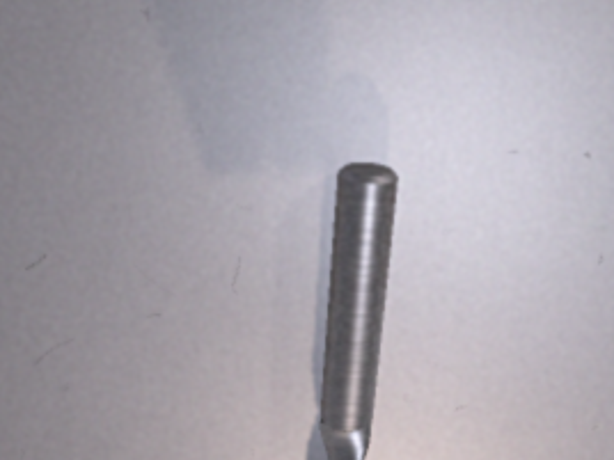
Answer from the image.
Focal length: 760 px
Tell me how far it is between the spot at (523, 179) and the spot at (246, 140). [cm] 4.2
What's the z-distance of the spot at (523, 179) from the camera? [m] 0.116
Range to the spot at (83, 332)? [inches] 4.9
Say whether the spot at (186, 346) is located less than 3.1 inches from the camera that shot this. no
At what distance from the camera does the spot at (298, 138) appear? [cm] 11.4
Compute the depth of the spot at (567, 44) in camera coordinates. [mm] 109
